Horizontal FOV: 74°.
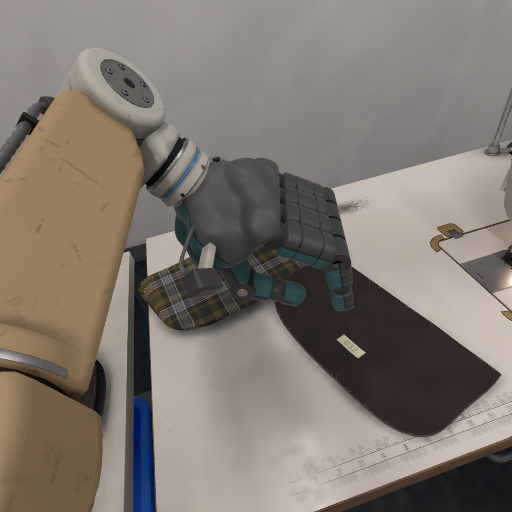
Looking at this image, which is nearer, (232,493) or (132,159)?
(132,159)

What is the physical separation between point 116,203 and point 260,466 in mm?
312

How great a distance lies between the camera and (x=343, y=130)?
66.52 inches

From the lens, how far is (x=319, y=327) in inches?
18.60

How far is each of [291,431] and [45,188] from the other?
0.345 meters

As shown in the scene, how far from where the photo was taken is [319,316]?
48.6 centimetres

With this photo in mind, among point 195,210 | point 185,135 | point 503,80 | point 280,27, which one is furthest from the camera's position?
point 503,80

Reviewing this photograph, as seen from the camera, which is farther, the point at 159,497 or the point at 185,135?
the point at 185,135

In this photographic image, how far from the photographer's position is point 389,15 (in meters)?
1.414

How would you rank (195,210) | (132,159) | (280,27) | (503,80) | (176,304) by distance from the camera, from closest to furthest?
1. (132,159)
2. (195,210)
3. (176,304)
4. (280,27)
5. (503,80)

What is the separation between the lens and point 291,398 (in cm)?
40.9

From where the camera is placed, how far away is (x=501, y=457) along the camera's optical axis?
0.390m

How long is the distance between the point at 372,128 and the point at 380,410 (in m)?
1.644

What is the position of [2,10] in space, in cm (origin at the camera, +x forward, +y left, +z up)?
(109.8, 82.4, 79.8)

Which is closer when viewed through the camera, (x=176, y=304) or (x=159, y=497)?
(x=159, y=497)

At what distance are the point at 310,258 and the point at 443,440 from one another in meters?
0.248

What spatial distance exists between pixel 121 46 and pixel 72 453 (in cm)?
146.1

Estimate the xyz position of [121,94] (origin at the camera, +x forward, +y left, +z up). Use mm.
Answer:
(243, 97, 116)

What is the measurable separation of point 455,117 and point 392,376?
74.92 inches

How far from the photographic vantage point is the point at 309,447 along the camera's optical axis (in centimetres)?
36.7

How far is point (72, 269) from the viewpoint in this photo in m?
0.163

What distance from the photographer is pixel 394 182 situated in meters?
0.721

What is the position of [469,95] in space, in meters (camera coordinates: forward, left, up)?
(1.755, -1.109, 0.834)
